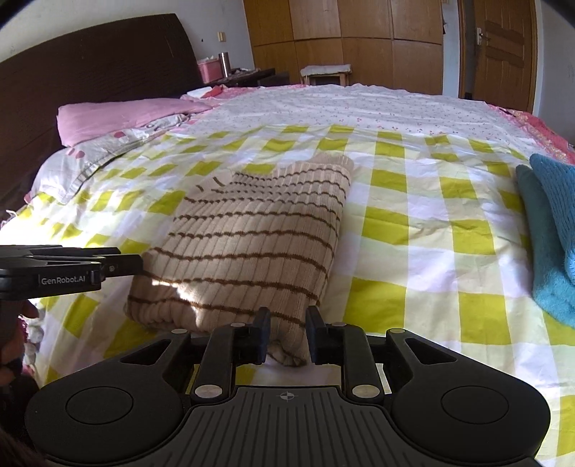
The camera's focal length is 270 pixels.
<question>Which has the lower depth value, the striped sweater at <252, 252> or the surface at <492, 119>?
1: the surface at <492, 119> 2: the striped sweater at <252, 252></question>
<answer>2</answer>
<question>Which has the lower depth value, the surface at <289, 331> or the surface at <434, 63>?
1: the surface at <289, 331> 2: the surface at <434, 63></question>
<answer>1</answer>
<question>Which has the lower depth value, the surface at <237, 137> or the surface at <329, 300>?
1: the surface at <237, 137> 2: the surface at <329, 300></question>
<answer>2</answer>
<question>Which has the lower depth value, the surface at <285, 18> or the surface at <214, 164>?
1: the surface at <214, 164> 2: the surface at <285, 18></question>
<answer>1</answer>
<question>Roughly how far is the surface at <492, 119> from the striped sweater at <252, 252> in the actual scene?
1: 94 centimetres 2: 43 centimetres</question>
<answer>1</answer>
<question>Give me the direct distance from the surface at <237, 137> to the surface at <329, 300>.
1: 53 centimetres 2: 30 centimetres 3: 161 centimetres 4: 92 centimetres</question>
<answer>1</answer>
